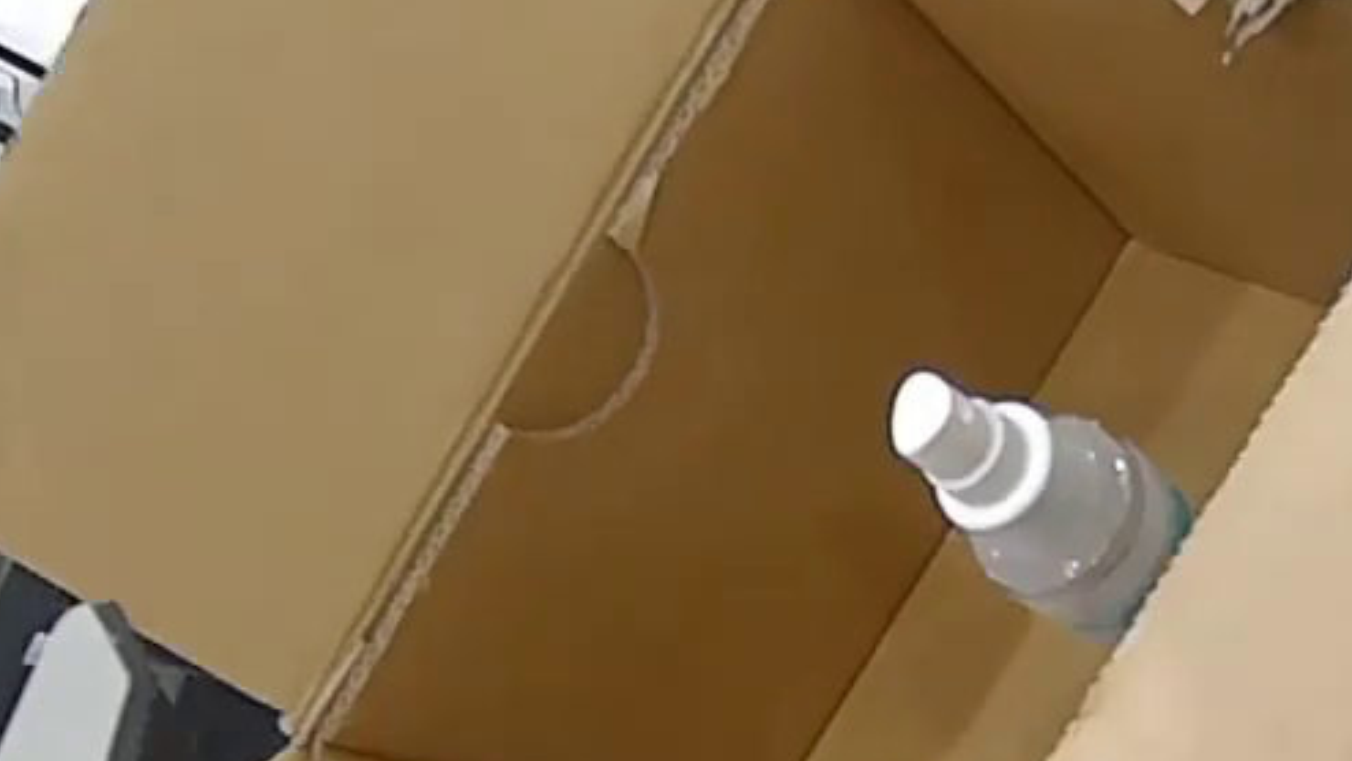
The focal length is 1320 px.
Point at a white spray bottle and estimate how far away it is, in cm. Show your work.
Location: (1030, 505)
Edges: (981, 570), (1067, 414)
Apparent span = sqrt((1067 - 981)**2 + (570 - 414)**2) = 178 px
Physical span ~ 3.3 cm
Distance from the camera = focal length * physical span / apparent span = 1320 * 3.3 / 178 = 24.5 cm
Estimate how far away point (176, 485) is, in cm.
27.7
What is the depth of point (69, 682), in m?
0.101
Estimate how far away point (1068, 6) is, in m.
0.250
